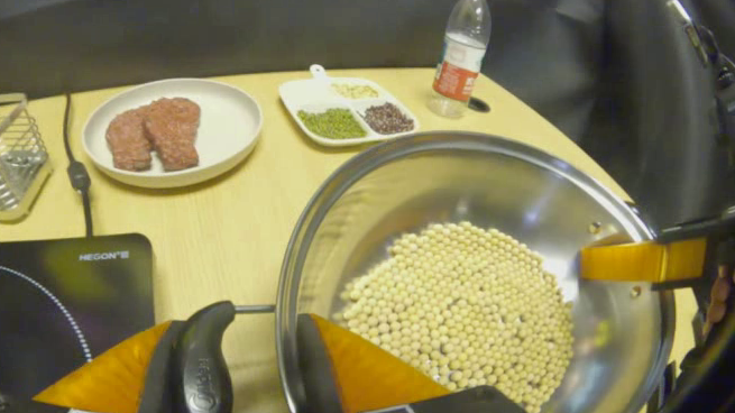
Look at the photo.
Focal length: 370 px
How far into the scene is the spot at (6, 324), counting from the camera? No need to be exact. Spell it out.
five inches
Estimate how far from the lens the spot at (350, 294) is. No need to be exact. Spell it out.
nine inches
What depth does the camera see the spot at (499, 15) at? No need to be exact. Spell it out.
twenty-seven inches
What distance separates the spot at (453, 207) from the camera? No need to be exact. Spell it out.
eleven inches
